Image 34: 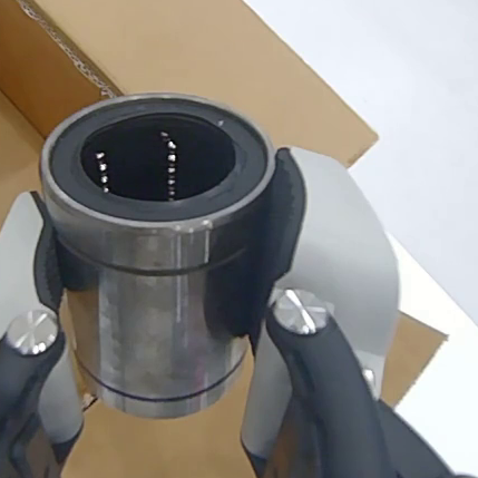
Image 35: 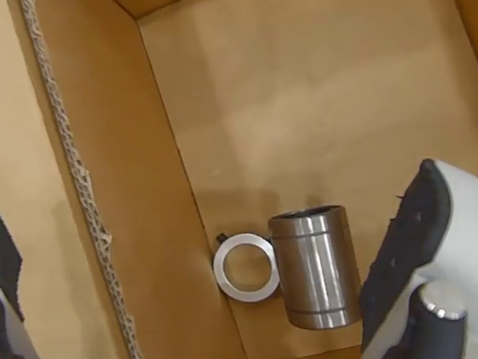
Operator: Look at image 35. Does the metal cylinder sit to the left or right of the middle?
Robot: right
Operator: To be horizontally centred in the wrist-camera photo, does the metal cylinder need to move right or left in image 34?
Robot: right
